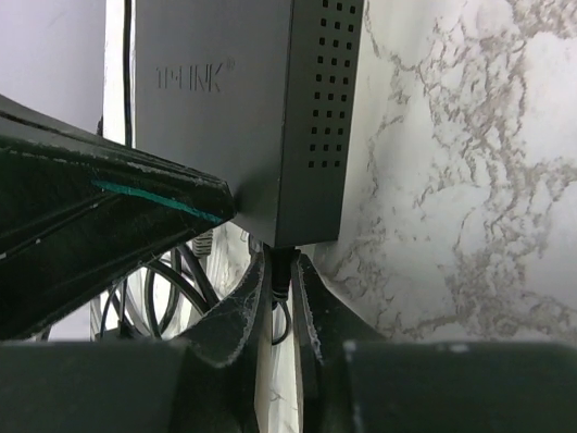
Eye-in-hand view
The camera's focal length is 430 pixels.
lens-to-point <38, 62> distance: 17.2 inches
point <251, 57> z-depth: 5.0 inches
depth of point <414, 97>: 4.3 inches
farther one between point <449, 60> and point <283, 231>: point <283, 231>
viewer distance to point <16, 255>: 4.6 inches
point <212, 2> range from camera: 5.7 inches
